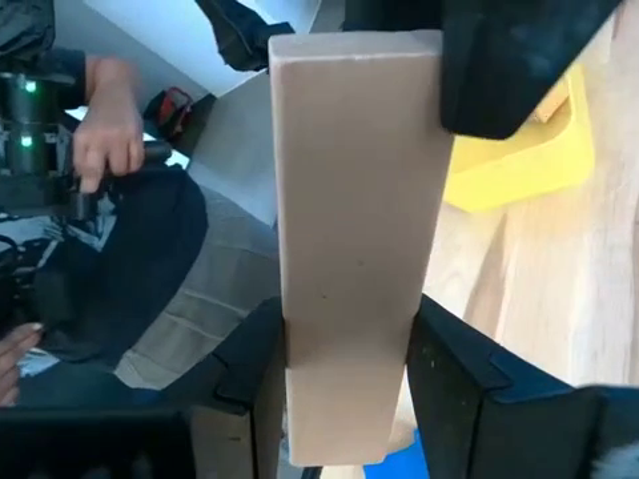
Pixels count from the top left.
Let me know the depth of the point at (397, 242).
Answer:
Roughly 3.3 in
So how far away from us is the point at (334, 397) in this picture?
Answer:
Roughly 4.2 in
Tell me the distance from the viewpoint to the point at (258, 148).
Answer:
Roughly 114.6 in
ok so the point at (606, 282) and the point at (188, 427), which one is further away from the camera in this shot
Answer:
The point at (606, 282)
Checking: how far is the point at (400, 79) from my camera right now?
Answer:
Roughly 2.5 in
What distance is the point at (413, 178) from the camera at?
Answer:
Roughly 2.9 in
